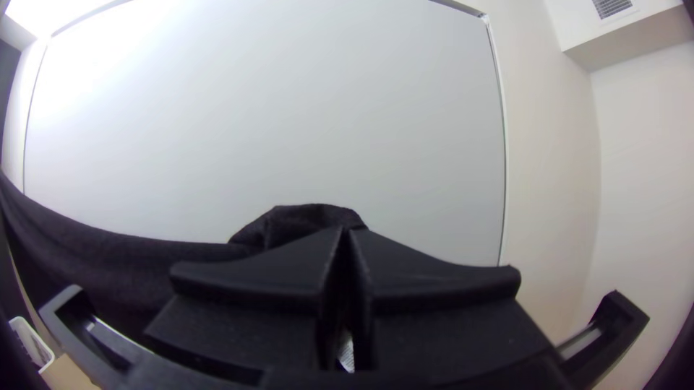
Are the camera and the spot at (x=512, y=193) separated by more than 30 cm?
yep

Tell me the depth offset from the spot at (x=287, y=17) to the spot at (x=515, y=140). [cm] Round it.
13

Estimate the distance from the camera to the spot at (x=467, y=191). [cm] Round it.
63

